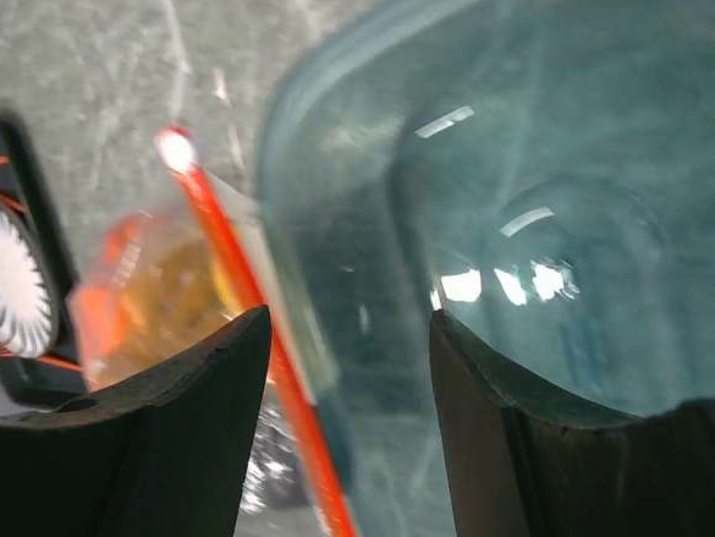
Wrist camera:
Input: depth of the point at (171, 393)
In inches, please. Number only.
Output: 3.3
Input: depth of the point at (348, 173)
In inches, please. Number only.
Output: 12.1
Input: depth of the point at (326, 246)
In inches, please. Number only.
Output: 13.1
